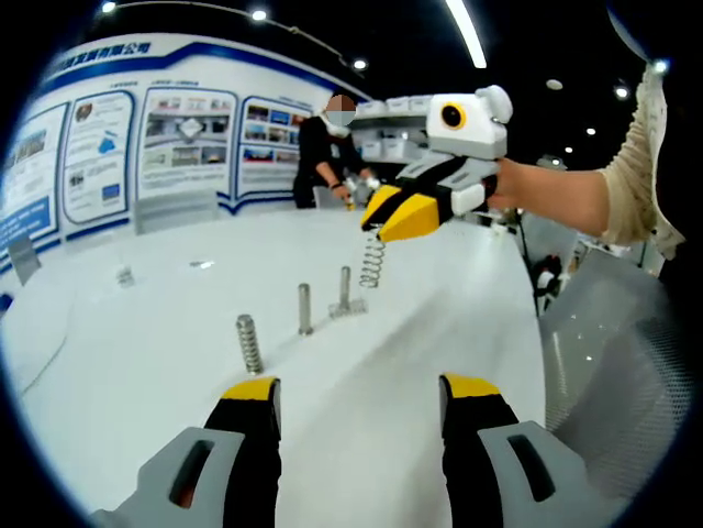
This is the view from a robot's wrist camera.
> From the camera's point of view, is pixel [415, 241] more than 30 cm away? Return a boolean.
True
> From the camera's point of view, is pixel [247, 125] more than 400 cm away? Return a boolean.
False
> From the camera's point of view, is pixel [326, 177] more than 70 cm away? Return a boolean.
True
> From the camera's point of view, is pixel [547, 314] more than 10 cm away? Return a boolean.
True
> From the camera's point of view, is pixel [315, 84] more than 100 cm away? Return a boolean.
True
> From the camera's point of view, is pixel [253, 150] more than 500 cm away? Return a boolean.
False
